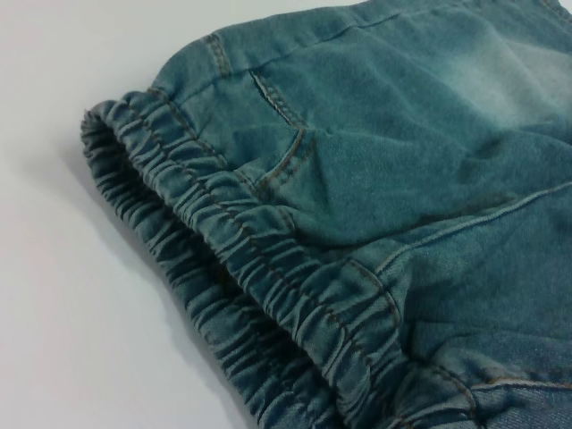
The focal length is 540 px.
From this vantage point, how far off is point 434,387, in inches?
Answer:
Around 8.7 inches.
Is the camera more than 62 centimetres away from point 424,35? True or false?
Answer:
false
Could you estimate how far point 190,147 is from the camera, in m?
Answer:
Depth: 0.272 metres.
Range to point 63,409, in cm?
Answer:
20.4 centimetres, roughly.
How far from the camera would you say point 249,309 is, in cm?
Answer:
I'd estimate 23.6 centimetres.
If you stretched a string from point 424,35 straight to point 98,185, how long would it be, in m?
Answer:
The distance is about 0.289 metres.
